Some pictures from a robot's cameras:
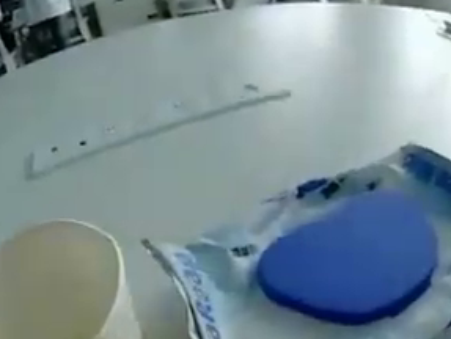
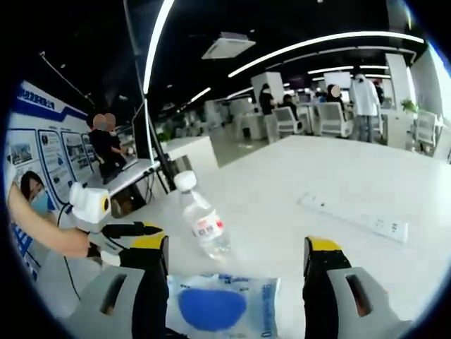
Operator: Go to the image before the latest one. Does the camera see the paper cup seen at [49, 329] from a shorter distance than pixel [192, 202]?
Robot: yes
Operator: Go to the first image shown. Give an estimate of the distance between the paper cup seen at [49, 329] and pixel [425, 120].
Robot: I get 38.3 cm.
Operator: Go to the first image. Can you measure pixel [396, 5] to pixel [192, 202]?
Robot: That's roughly 218.7 cm.
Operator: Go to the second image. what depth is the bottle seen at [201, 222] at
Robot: The camera is 21.4 cm from the bottle seen at [201, 222].
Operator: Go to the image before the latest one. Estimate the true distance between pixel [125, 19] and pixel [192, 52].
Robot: Close to 257.7 cm.
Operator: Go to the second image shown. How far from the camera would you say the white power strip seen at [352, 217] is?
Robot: 23.7 cm from the camera.
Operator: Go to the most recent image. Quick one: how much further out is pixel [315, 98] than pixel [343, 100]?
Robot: Pixel [315, 98] is 64.1 cm farther back.
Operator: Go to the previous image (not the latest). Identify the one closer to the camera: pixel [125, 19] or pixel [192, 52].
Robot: Pixel [192, 52] is the nearer one.
